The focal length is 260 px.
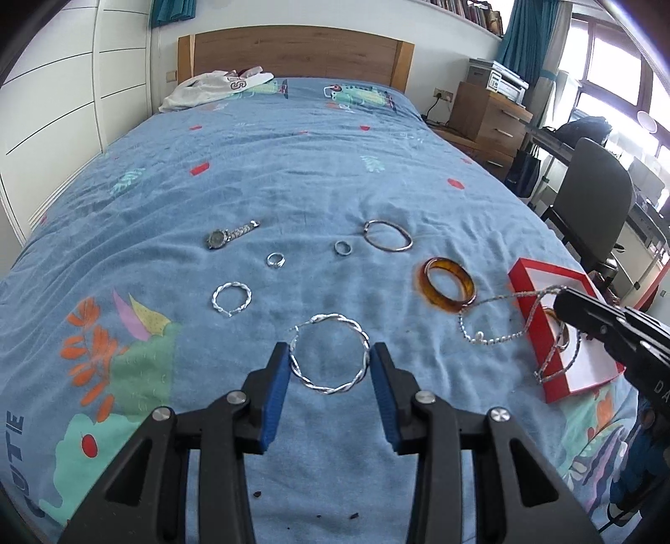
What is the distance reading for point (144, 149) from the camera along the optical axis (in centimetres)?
50.0

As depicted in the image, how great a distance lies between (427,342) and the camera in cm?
23.2

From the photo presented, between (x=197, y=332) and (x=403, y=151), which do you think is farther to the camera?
(x=403, y=151)

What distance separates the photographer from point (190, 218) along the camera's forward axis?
0.305 metres

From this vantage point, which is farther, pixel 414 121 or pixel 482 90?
pixel 482 90

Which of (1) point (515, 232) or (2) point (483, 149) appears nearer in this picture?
(1) point (515, 232)

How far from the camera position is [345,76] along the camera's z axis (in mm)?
1282

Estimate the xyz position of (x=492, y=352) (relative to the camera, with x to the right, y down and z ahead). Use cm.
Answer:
(17.1, 7.5, 22.8)

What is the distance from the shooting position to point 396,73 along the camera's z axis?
4.180ft

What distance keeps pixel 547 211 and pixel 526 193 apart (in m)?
0.657

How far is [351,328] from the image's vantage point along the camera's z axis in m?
0.237

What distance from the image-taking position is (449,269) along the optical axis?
0.993ft

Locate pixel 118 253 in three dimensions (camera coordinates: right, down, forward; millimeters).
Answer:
(-274, -37, 244)

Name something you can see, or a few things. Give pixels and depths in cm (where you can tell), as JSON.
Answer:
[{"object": "office chair", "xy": [595, 196]}, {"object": "twisted silver hoop", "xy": [331, 355]}, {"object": "silver pearl necklace", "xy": [498, 326]}, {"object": "wooden drawer chest", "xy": [490, 121], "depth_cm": 125.4}]

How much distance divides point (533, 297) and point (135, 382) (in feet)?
1.479

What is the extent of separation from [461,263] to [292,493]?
319 mm

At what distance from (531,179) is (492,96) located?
2.128ft

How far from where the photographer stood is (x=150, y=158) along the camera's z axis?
0.448 meters
